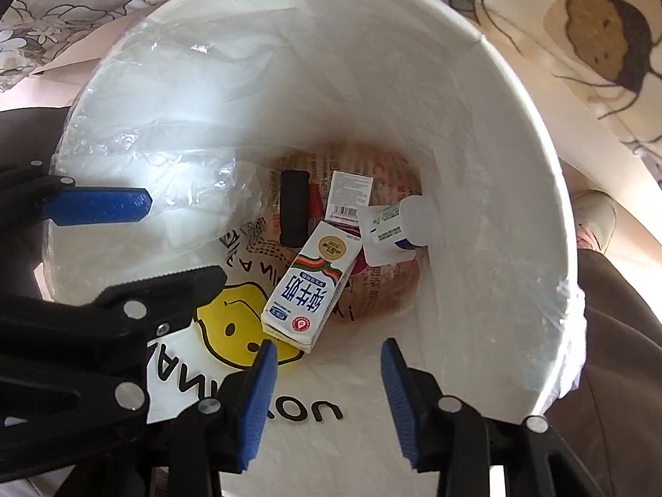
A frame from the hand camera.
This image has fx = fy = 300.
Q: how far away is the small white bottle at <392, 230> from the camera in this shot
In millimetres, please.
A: about 273 millimetres
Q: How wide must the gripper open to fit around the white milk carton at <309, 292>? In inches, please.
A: about 2.1 inches
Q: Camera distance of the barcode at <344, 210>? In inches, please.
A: about 12.3 inches
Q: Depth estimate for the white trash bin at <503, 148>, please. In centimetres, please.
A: about 7.9 centimetres
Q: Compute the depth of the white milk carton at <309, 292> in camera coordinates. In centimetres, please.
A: about 26.4 centimetres
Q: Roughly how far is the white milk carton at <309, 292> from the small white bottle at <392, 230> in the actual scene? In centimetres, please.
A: about 9.4 centimetres
